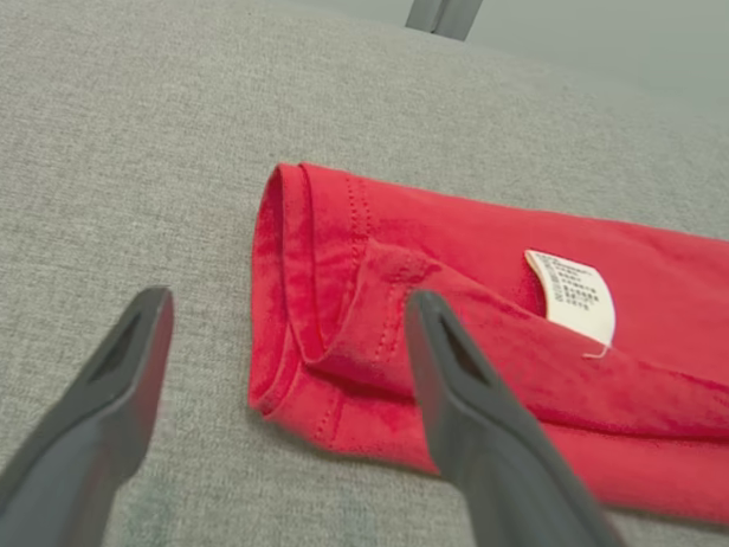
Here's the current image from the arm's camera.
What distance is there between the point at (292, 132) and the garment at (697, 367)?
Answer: 16.8 cm.
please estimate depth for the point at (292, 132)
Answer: 24.3 cm.
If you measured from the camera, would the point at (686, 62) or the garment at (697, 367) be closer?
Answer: The garment at (697, 367).
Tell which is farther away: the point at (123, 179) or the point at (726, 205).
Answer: The point at (726, 205).
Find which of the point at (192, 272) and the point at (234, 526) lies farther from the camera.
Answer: The point at (192, 272).
